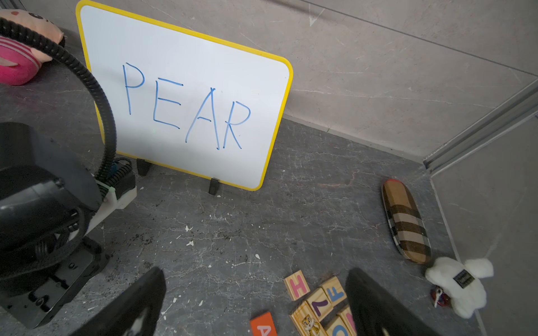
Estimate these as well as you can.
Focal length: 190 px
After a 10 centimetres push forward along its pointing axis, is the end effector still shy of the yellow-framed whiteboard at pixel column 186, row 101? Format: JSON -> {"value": true}
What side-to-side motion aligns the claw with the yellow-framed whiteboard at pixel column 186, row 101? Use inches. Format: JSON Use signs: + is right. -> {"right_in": -5}
